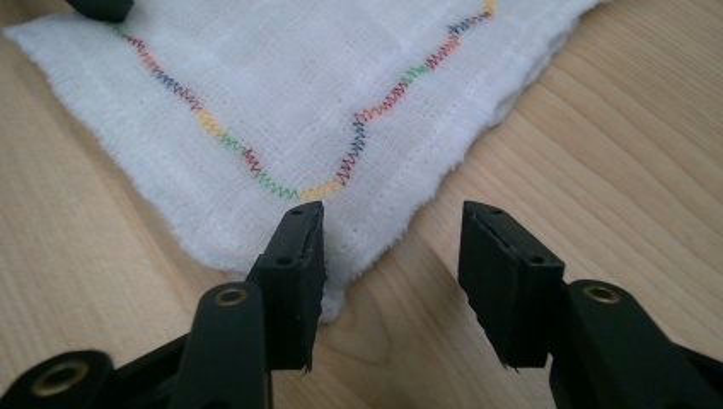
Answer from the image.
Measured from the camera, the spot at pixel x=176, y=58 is 137 millimeters away.
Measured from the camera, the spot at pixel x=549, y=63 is 152 millimeters away.
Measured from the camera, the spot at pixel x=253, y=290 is 65 millimeters away.
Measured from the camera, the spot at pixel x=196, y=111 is 114 millimeters away.
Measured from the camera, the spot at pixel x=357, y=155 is 107 millimeters away.
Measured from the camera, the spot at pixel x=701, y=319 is 113 millimeters away.
